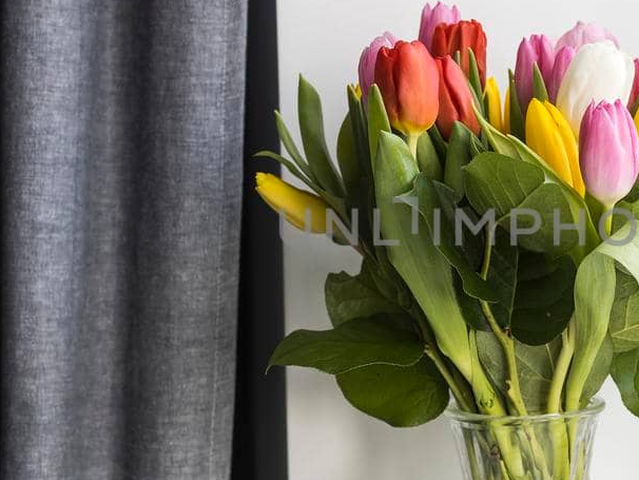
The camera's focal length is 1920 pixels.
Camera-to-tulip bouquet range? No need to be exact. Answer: 1041 millimetres
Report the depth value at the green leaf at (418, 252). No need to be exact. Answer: 1018 millimetres
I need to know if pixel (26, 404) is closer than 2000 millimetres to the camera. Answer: Yes
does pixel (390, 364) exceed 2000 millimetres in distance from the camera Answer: No
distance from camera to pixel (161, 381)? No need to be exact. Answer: 1164 millimetres
